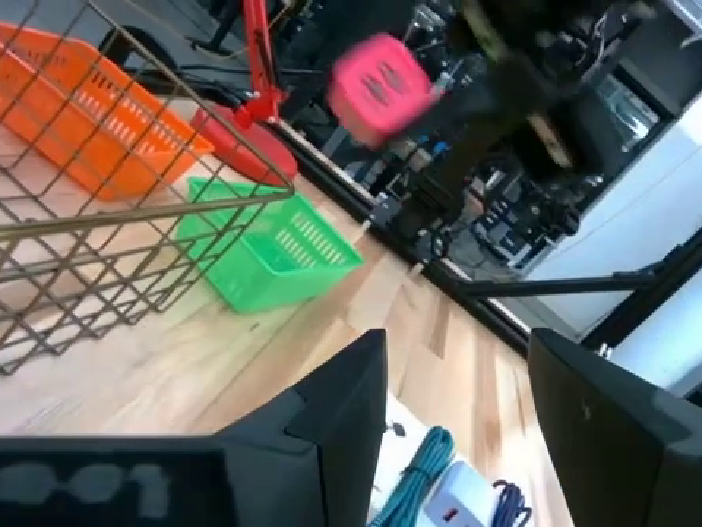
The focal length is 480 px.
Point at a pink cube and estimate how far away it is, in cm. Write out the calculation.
Position in the image: (379, 95)
Endpoints: (338, 117), (414, 60)
Apparent span = sqrt((414 - 338)**2 + (117 - 60)**2) = 95 px
Actual span ~ 4.1 cm
Depth = focal length * actual span / apparent span = 480 * 4.1 / 95 = 20.7 cm
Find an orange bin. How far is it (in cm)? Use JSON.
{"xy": [103, 129], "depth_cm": 33.9}
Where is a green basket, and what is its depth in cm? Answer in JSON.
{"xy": [288, 258], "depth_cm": 49.6}
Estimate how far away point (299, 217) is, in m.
0.498
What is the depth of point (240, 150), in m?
0.583
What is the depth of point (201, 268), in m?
0.379
